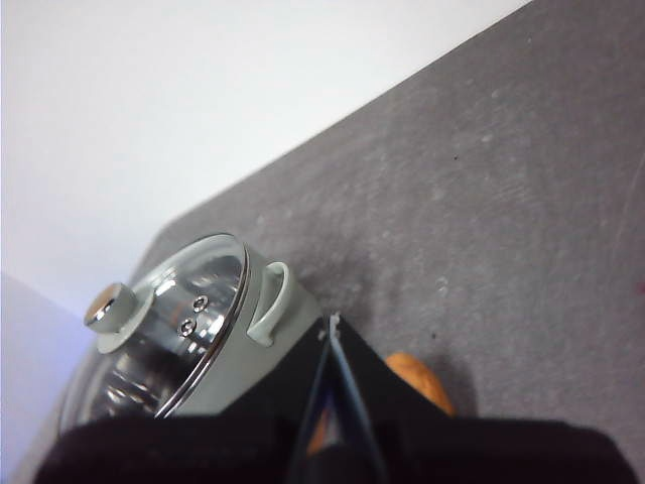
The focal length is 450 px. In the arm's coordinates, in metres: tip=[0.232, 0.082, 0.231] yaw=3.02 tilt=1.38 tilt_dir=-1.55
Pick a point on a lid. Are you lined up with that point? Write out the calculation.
Lid: pixel (168, 332)
Going straight down, the gripper lands: below the picture
Gap right in the picture ≈ -0.293 m
Gap up in the picture ≈ 0.249 m
Picture right, in the arm's axes = (cos(yaw), sin(yaw)) = (cos(3.02), sin(3.02)) = (-0.993, 0.121)
Picture up, in the arm's axes = (-sin(yaw), cos(yaw)) = (-0.121, -0.993)
Move = gap right · picture right + gap up · picture up = -0.293 · (-0.993, 0.121) + 0.249 · (-0.121, -0.993) = (0.261, -0.283) m
New position = tip + move = (0.232, 0.082) + (0.261, -0.283) = (0.493, -0.201) m
Length of the move = √(0.261² + (-0.283)²) = 0.385 m
Lined up (within 0.02 m)? 0.385 ≥ 0.02, so no
